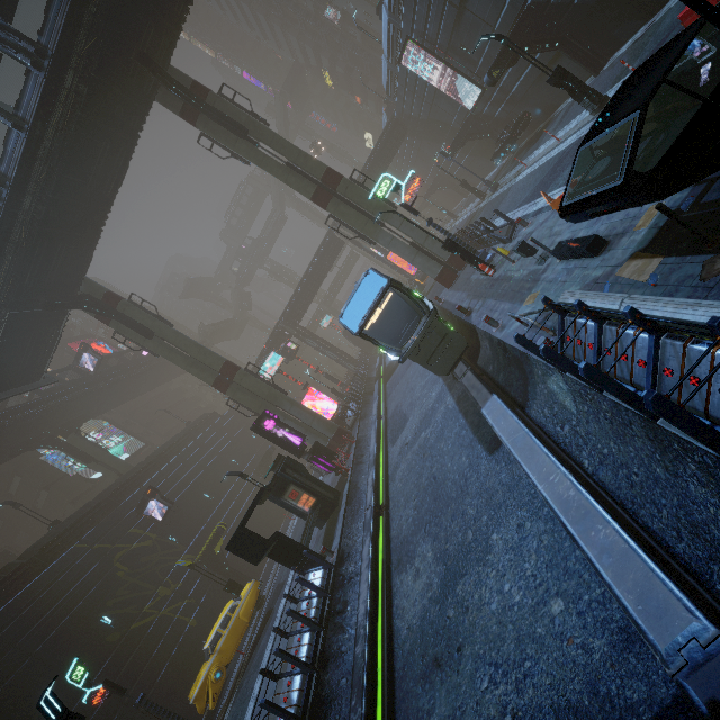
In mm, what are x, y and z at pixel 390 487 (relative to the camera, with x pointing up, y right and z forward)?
(-5631, 1364, 15875)

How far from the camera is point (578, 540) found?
522 cm

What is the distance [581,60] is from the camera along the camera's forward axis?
60.1 feet

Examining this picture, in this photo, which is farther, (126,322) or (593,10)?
(126,322)

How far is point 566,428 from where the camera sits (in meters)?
7.62

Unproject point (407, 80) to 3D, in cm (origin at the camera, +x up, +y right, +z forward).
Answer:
(2396, 410, 3086)

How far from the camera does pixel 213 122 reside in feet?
69.5

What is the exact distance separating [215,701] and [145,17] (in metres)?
31.6

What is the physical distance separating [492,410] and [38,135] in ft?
74.9

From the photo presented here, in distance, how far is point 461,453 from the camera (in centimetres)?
1161

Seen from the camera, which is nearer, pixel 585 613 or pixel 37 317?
pixel 585 613

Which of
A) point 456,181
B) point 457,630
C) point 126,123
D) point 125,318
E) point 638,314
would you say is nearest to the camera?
point 638,314

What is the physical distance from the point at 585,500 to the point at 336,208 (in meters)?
20.4

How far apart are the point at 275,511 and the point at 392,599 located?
1087 inches

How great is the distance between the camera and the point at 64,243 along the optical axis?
20172mm

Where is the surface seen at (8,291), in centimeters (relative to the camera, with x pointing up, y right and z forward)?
(355, -1836, 1880)

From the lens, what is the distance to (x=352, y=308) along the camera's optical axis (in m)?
14.6

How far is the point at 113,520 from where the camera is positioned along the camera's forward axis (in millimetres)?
25641

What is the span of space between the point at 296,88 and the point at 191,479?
75955 millimetres

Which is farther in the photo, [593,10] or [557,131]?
[557,131]

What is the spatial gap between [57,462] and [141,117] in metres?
37.0

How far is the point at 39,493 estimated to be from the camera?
123ft

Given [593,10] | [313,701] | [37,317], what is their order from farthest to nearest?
[37,317]
[593,10]
[313,701]
